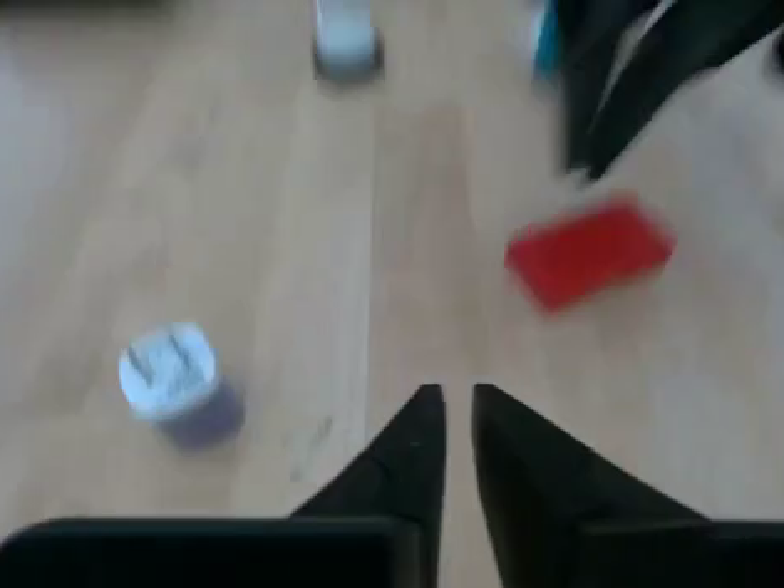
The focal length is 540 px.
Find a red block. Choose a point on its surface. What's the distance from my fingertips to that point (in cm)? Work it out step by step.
Where the fingertips would meet: pixel (451, 402), depth ≈ 11.0 cm
Red block: pixel (595, 248), depth ≈ 21.8 cm
Ahead = object depth - fingertip depth = 21.8 - 11.0 = 10.8 cm
Right of the fingertips ≈ 6.8 cm
Down from the fingertips ≈ -4.3 cm
Straight-line distance = sqrt(ahead^2 + right^2 + down^2) = sqrt(10.8^2 + 6.8^2 + (-4.3)^2) = 13.5 cm
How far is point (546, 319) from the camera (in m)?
0.22
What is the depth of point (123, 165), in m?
0.29
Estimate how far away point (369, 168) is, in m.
0.28
